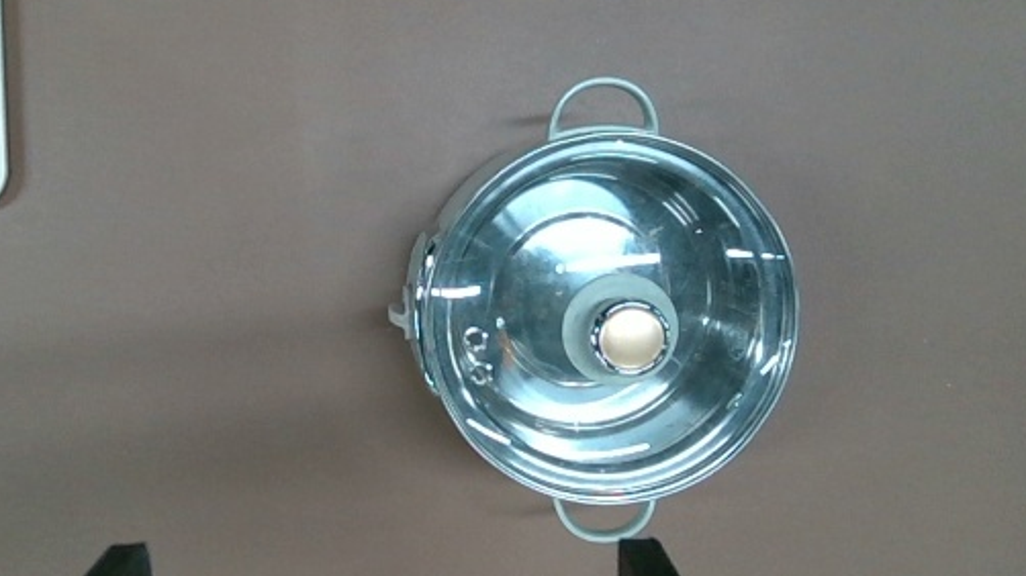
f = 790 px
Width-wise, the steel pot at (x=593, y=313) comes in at 9.8 in.
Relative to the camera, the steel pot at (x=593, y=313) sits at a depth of 18.3 in.
